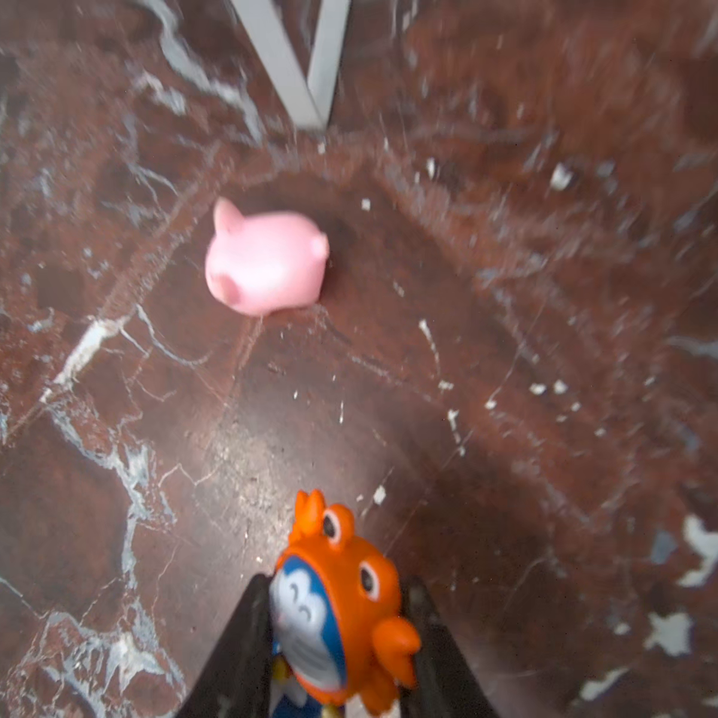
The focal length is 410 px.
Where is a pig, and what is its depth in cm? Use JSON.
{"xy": [267, 255], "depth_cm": 13.3}
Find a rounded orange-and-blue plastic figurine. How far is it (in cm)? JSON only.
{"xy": [346, 644], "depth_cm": 7.1}
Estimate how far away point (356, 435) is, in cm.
14.0
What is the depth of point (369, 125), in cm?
15.7
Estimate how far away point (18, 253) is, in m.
0.204
